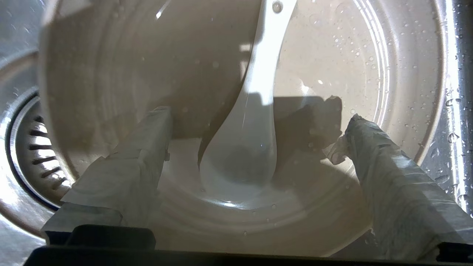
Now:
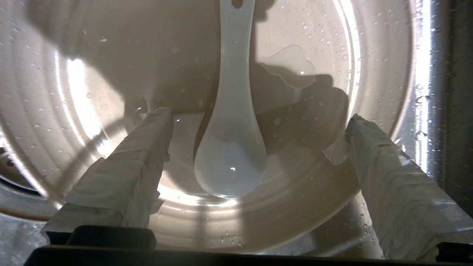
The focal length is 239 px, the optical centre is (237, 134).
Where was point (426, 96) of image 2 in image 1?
[456, 99]
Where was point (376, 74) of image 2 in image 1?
[406, 80]
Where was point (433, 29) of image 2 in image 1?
[457, 36]
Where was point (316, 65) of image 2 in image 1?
[346, 75]
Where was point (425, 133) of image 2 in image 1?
[458, 135]
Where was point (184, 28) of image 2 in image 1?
[224, 46]
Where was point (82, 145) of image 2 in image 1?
hidden
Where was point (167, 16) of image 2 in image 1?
[209, 36]
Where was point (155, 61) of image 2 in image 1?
[197, 79]
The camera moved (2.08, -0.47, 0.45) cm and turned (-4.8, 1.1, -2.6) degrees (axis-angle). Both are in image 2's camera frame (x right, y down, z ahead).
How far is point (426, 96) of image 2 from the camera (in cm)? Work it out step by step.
In image 1: (456, 99)
Lens distortion: small
Without the rotation = (456, 99) rotated by (4.8, -1.1, 2.6) degrees = (452, 89)
Parallax in x = 452 - 426 = 26 px
Pixels from centre = 452 - 237 = 215 px
Depth = (focal length · move right - pixels from centre · move ahead) / parallax = (239 · 2.08 - 215 · 0.45) / 26 = (497.12 - 96.75) / 26 = 400.37 / 26 = 15.4 cm
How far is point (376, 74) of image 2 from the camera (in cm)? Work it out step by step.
In image 1: (406, 80)
Lens distortion: small
Without the rotation = (406, 80) rotated by (4.8, -1.1, 2.6) degrees = (405, 67)
Parallax in x = 405 - 376 = 29 px
Pixels from centre = 405 - 237 = 168 px
Depth = (focal length · move right - pixels from centre · move ahead) / parallax = (239 · 2.08 - 168 · 0.45) / 29 = (497.12 - 75.6) / 29 = 421.52 / 29 = 14.5 cm
